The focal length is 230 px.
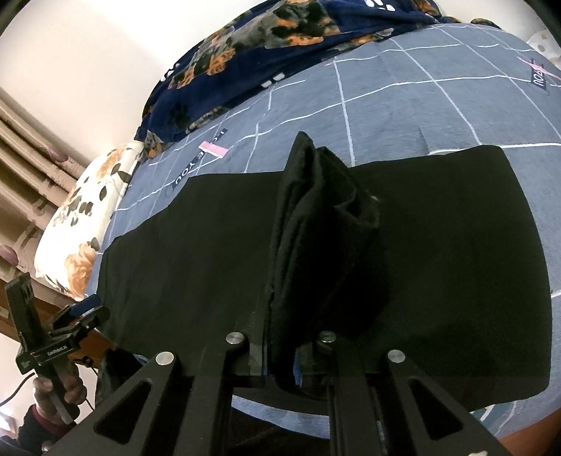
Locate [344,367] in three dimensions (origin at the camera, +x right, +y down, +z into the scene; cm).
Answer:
(2.1, 4.4, 6.0)

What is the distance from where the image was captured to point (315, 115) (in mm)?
243

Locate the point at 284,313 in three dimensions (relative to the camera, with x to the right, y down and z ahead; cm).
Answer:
(0.1, 3.1, 7.8)

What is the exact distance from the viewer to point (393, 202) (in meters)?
0.127

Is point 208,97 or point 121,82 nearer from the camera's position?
point 208,97

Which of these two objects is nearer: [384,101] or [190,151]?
[384,101]

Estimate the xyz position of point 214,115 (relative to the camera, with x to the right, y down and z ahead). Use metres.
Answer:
(-0.138, -0.238, 0.425)

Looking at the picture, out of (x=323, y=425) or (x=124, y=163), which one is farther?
(x=124, y=163)

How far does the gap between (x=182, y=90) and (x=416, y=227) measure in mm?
513

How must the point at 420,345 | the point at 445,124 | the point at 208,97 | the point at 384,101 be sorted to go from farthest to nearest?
the point at 208,97 → the point at 384,101 → the point at 445,124 → the point at 420,345

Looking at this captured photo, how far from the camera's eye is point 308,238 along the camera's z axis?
76 millimetres

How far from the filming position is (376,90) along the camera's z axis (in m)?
0.212

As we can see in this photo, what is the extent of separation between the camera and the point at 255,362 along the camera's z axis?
0.067m

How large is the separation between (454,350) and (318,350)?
75mm

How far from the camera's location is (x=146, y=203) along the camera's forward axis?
16.35 inches

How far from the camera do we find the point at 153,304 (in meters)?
0.214

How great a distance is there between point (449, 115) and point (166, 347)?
0.348m

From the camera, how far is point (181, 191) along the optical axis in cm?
28.6

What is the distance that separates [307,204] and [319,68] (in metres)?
0.348

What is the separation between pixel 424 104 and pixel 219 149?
29.4 cm

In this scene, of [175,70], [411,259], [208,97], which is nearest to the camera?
[411,259]

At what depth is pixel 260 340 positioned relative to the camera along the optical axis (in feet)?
0.249

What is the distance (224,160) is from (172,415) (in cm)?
29.9
